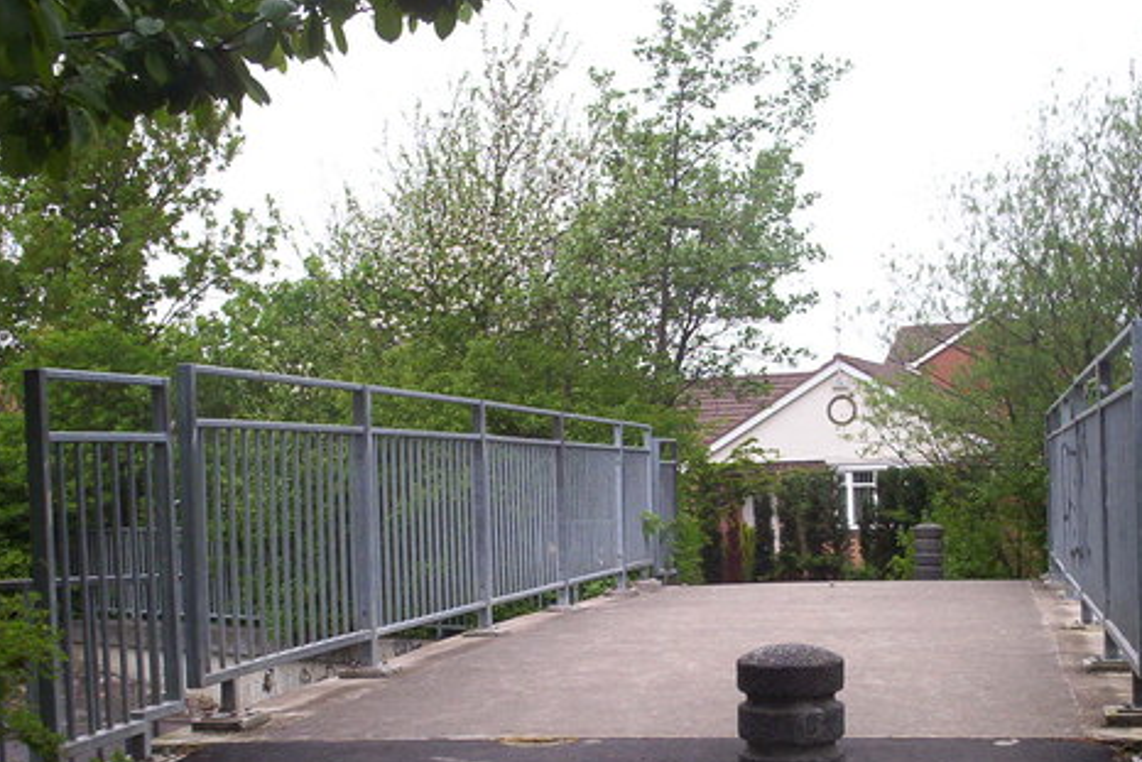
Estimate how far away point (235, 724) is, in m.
7.160
